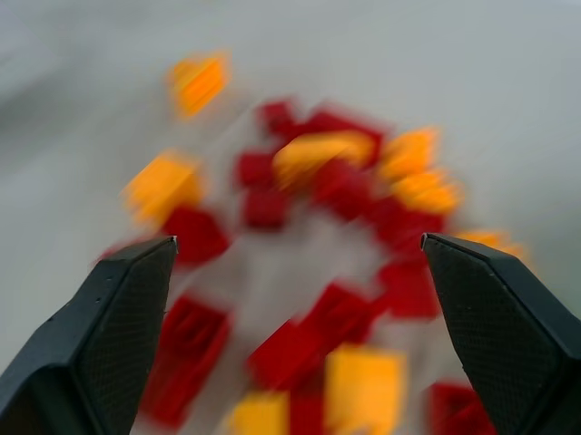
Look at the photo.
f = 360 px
1. how much deeper in the frame is the spot at 303,401 than the spot at 530,333
Report lengths in cm. Use a full sentence.
Compared with the spot at 530,333, the spot at 303,401 is farther from the lens by 7.8 cm.
2. Between the spot at 346,227 and the spot at 194,377, what's closest to the camera? Use a full sentence.
Of the spot at 194,377 and the spot at 346,227, the one nearer the lens is the spot at 194,377.
3. How much distance separates the camera from the spot at 98,313? Report lengths in cm. Use a full sentence.
The image puts the spot at 98,313 at a depth of 6.2 cm.
4. Compute the depth of the spot at 470,301 in camera coordinates. Report lengths in cm. Use a full sentence.
Relative to the camera, the spot at 470,301 sits at a depth of 7.9 cm.
5. Looking at this photo, what's the depth of the spot at 307,224? Report lengths in cm. Tell me briefly.
The spot at 307,224 sits 21.9 cm from the camera.
6. Estimate how far the spot at 530,333 lies from the spot at 98,313 in the physical scene. Report lengths in cm. Use a full sentence.
The spot at 98,313 and the spot at 530,333 are 7.5 cm apart.
